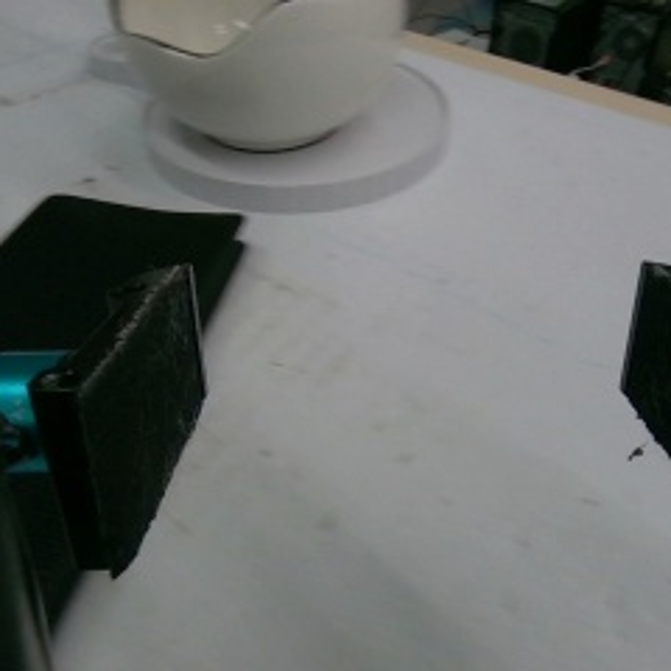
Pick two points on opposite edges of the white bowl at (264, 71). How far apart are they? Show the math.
Actual size ≈ 11.3 cm
Opposite edges: (141, 75), (390, 75)
Size in the image = 390 - 141 = 249 px
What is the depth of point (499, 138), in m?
0.341
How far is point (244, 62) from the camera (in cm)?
24.2
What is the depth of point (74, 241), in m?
0.260
